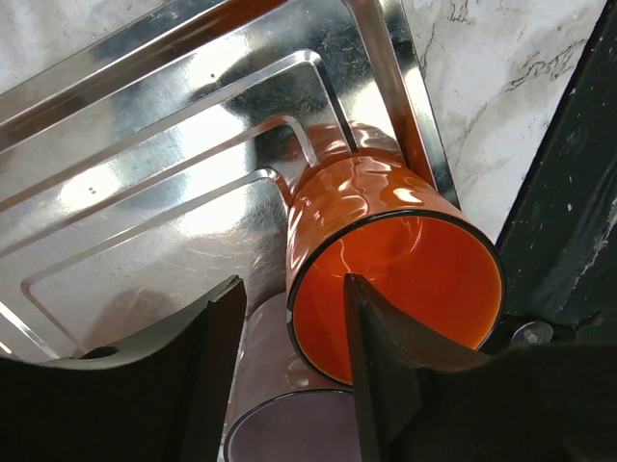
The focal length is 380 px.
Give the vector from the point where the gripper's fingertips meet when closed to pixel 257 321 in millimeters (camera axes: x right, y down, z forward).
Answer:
(-25, 33, 77)

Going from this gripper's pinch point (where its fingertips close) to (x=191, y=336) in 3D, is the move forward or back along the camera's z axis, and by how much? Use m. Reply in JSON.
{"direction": "back", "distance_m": 0.063}

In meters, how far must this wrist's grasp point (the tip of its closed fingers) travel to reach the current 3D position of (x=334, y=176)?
0.06

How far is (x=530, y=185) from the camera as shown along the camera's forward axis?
8.74 inches

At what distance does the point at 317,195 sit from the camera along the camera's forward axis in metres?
0.18

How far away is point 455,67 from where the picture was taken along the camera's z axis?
7.47 inches

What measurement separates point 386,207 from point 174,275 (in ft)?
0.51

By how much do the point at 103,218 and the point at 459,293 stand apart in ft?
0.64

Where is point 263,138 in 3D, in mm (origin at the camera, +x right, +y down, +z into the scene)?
(-25, -52, 199)

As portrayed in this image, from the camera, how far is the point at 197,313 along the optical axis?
10.0 cm

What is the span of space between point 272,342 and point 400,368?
0.15 meters

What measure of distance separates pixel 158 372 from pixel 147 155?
0.528ft

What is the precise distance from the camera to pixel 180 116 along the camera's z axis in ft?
0.63

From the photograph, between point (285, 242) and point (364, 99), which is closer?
point (364, 99)

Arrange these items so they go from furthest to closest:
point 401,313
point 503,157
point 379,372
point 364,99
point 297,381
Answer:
point 503,157
point 364,99
point 297,381
point 401,313
point 379,372

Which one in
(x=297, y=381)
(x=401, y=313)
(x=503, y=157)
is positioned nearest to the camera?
(x=401, y=313)

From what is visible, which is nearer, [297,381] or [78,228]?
[297,381]

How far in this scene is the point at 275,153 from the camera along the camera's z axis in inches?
7.99

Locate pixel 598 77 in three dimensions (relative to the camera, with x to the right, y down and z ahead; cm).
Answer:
(15.0, -8.3, 19.6)

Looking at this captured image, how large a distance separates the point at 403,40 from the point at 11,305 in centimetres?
27.7

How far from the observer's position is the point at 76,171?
0.20m

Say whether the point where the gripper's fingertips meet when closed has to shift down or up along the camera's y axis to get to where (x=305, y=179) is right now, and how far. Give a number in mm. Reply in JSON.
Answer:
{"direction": "up", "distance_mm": 50}

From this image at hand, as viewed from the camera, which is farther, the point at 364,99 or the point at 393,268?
the point at 393,268

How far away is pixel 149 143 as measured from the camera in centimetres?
19.6

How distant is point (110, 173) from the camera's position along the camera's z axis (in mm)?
202

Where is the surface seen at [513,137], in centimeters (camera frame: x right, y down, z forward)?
(11.2, -5.5, 20.8)

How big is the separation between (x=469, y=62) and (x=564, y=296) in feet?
0.58
